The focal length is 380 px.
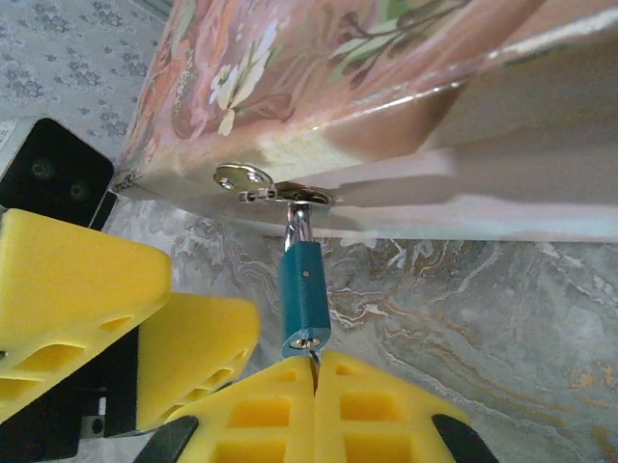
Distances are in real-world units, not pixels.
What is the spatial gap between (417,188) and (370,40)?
3.8 cm

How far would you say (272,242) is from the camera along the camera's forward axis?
0.726 feet

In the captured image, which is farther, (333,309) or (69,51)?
(69,51)

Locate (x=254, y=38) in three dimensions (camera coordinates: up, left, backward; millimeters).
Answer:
(50, 14, -96)

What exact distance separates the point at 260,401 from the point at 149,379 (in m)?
0.10

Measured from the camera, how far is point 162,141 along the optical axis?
131mm

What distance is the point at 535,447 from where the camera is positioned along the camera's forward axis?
9.9cm

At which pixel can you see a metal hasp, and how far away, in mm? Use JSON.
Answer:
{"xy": [246, 180], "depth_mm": 99}

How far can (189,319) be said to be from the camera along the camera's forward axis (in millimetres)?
152

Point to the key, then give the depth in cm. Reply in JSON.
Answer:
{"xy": [312, 348], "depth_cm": 9.4}

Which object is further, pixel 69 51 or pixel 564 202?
pixel 69 51

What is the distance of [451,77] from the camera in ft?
0.15

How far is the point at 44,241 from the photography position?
86mm

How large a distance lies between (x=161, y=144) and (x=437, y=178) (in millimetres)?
96

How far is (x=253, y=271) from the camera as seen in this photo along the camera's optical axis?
0.23 meters

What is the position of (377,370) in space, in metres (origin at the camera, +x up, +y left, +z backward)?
(-0.030, -0.014, -0.081)

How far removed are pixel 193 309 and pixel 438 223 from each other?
10.1 centimetres

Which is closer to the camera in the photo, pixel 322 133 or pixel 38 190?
pixel 322 133

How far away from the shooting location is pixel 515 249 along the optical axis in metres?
0.12
